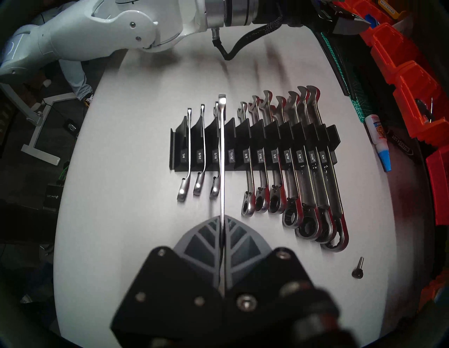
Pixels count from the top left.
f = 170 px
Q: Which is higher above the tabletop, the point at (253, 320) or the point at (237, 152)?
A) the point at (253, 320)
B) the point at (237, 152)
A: A) the point at (253, 320)
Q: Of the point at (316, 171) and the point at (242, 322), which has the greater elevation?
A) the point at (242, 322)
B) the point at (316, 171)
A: A) the point at (242, 322)
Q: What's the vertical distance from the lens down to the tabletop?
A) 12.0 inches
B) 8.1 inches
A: B) 8.1 inches
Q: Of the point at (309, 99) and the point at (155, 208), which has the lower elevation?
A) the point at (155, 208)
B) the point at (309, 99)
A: A) the point at (155, 208)
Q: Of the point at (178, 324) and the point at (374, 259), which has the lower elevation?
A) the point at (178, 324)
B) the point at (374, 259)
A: B) the point at (374, 259)
